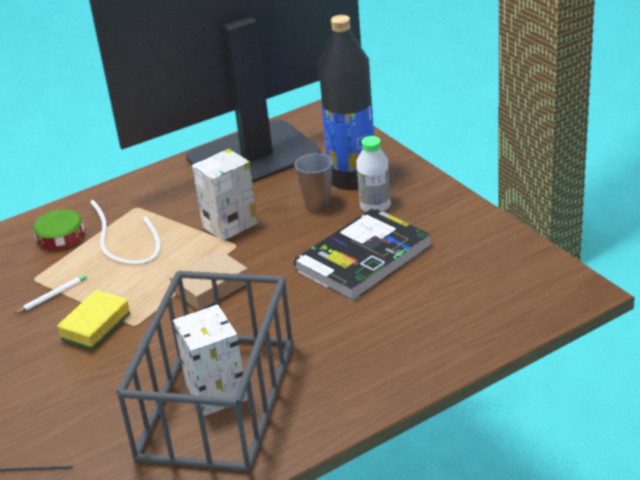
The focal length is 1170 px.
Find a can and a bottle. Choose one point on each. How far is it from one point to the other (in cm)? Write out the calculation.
Can: pixel (59, 230), depth: about 199.8 cm
Bottle: pixel (373, 176), depth: about 198.3 cm
Gap across the image: about 54.3 cm
Depth gap = 199.8 - 198.3 = 1.5 cm
Total distance = sqrt(gap across the image^2 + depth gap^2) = sqrt(54.3^2 + 1.5^2) = 54.3 cm
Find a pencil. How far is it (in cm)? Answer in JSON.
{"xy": [52, 293], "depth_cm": 189.3}
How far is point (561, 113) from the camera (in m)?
2.839
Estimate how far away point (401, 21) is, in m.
4.531
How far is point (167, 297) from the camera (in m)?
1.663
